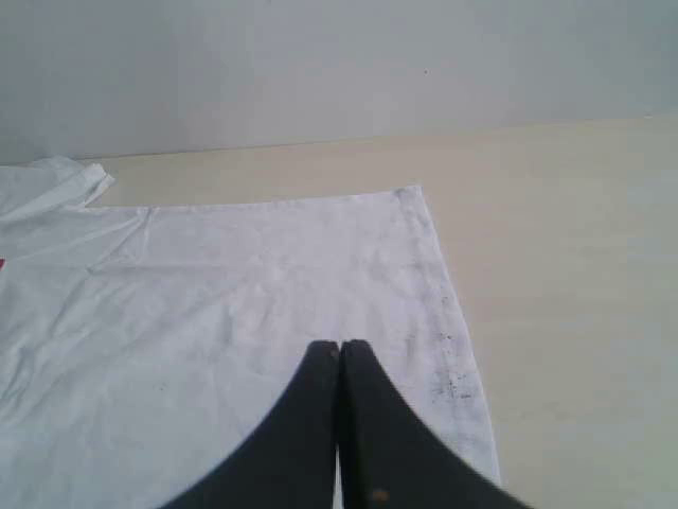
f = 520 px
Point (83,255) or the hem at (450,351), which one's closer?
the hem at (450,351)
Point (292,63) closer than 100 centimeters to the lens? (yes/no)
yes
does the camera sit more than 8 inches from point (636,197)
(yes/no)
yes
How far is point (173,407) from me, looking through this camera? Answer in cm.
34.2 centimeters
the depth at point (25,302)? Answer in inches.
17.6 inches
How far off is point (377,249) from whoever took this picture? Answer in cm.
47.0 centimeters
